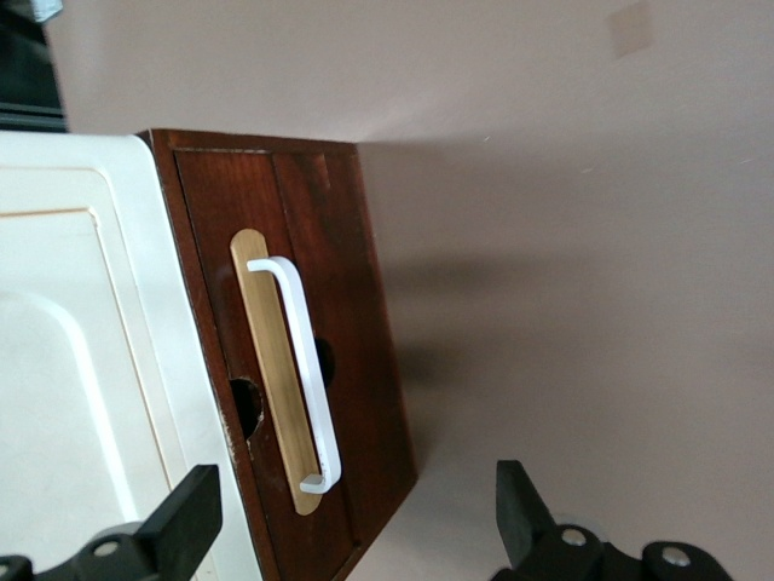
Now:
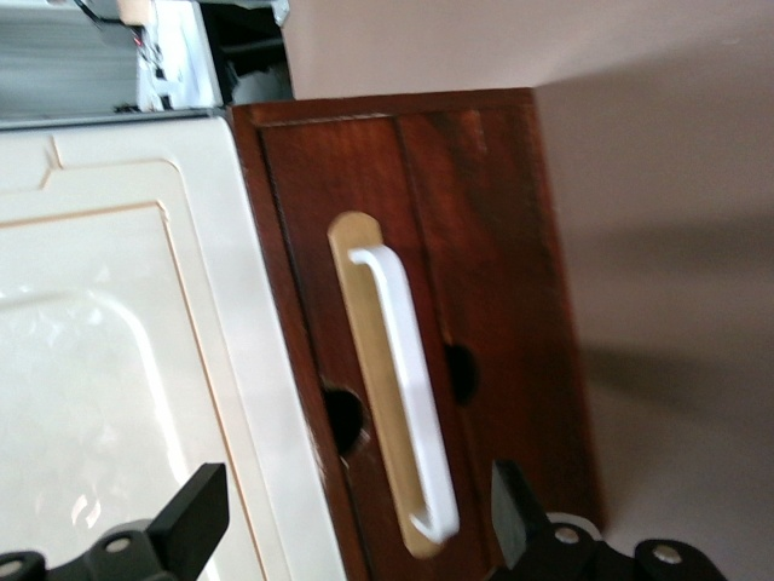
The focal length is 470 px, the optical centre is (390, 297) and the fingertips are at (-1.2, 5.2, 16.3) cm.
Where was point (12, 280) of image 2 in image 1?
out of view
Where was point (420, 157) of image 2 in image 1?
[288, 188]
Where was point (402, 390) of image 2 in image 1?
[301, 375]
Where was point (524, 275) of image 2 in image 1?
[358, 285]
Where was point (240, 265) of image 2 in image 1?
[161, 271]
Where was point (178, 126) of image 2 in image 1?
[106, 140]
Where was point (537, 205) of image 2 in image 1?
[362, 231]
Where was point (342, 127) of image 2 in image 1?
[235, 158]
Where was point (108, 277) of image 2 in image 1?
[43, 279]
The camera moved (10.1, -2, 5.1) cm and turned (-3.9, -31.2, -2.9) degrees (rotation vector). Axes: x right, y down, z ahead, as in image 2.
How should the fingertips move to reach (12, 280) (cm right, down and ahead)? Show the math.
Match in image 1: out of view, so can't triangulate
Estimated depth ≈ 19.2 cm
Right of the camera ≈ -15.6 cm
Down from the camera ≈ -0.7 cm
From the fingertips = (right, down, depth) - fingertips = (-15.6, -0.7, 19.2) - (-1.2, 5.2, 16.3) = (-14.4, -5.9, 2.9) cm
Between the fingers? no
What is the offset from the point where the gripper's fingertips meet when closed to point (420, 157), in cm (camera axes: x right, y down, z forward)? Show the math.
Match in image 1: (288, 188)
Lens distortion: small
With the camera's turn undone = (288, 188) rotated by (3.9, 31.2, 2.9) degrees = (559, 150)
Disparity in x = 559 - 420 = 139 px
Pixels from centre = 559 - 390 = 169 px
Depth = (focal length * move right - pixels from centre * move ahead) / disparity = (470 * 10.1 - 169 * 5.1) / 139 = (4747 - 861.9) / 139 = 3885.1 / 139 = 28.0 cm
Right of the camera = (x - centre x) * depth / focal length = (420 - 390) * 28.0 / 470 = 1.8 cm
Down from the camera = (y - centre y) * depth / focal length = (157 - 297) * 28.0 / 470 = -8.3 cm
From the fingertips = (right, down, depth) - fingertips = (1.8, -8.3, 28.0) - (-1.2, 5.2, 16.3) = (3.0, -13.5, 11.7) cm
Between the fingers? no
